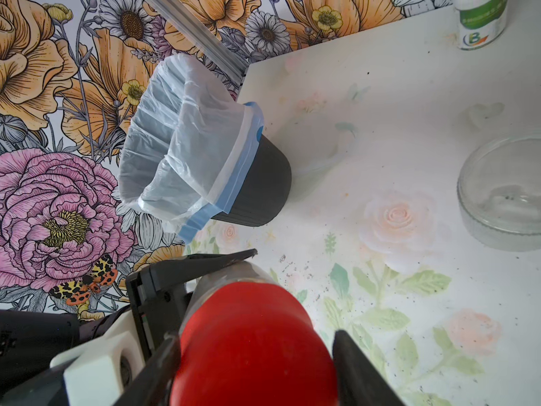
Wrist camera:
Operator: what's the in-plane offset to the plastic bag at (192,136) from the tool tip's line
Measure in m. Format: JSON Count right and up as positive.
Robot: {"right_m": -0.080, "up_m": 0.041}
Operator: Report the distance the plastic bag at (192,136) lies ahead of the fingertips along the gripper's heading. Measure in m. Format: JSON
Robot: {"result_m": 0.225}
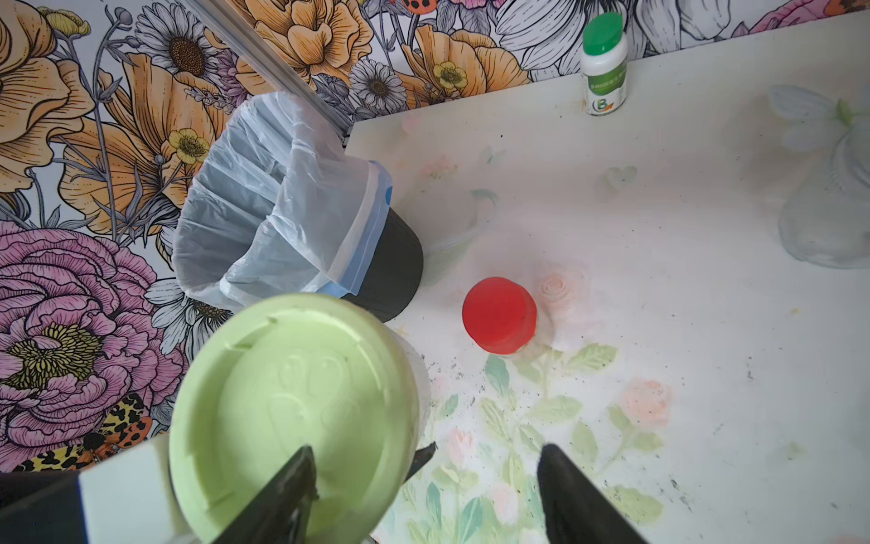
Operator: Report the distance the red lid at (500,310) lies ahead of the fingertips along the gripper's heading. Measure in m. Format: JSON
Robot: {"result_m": 0.190}
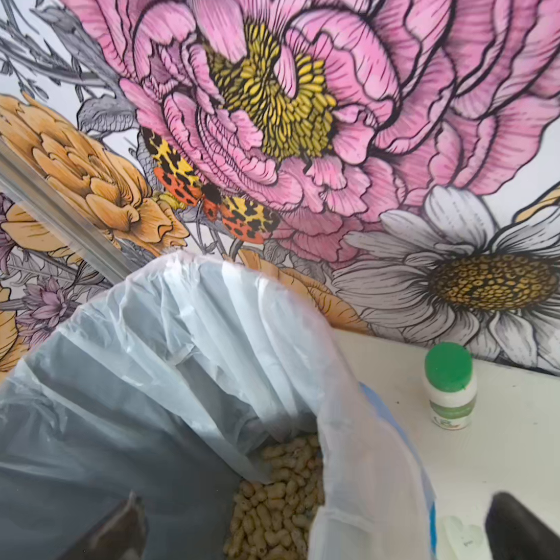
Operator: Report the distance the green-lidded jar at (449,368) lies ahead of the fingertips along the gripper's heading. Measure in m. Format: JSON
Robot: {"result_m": 0.188}
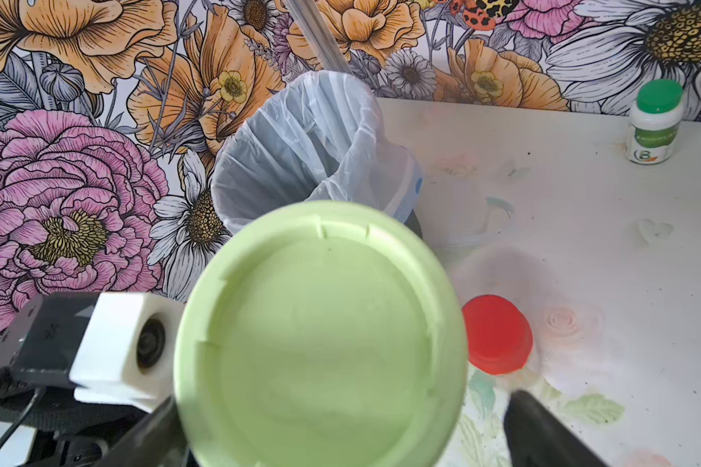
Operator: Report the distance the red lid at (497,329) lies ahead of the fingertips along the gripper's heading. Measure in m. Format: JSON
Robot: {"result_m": 0.196}
